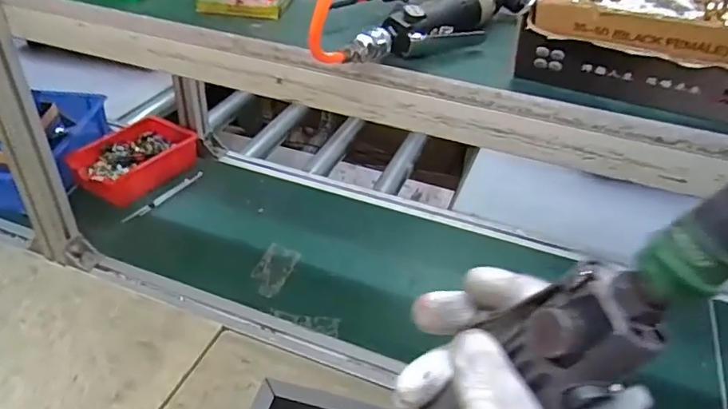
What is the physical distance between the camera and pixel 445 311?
25.2cm

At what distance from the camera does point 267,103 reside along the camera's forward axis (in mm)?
1879

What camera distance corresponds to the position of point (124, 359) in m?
0.697

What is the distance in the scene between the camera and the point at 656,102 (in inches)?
17.04

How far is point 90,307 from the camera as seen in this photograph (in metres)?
0.762

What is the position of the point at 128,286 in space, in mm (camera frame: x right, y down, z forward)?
(-344, 120, 808)

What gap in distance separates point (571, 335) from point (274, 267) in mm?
687

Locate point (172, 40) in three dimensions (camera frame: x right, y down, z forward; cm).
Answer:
(-19.7, -16.8, 56.6)

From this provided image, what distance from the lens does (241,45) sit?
540 millimetres

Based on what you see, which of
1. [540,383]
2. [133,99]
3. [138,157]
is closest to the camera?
[540,383]

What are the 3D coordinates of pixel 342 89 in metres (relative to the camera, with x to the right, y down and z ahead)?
(-0.020, -0.108, 0.523)

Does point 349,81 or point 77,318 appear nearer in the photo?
point 349,81

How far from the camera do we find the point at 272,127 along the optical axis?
1.242 m

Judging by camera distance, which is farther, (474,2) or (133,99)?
(133,99)

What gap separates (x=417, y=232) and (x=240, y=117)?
1.160 metres

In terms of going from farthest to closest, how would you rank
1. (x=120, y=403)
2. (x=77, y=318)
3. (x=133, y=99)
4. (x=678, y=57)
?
(x=133, y=99), (x=77, y=318), (x=120, y=403), (x=678, y=57)

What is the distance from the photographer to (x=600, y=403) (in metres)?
0.199

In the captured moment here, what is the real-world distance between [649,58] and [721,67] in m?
0.048

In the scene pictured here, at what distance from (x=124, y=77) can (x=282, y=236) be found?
0.641 meters

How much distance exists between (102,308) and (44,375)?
111 mm

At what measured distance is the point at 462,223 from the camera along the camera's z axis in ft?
3.122

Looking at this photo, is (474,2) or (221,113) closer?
(474,2)

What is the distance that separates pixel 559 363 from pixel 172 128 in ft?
3.349
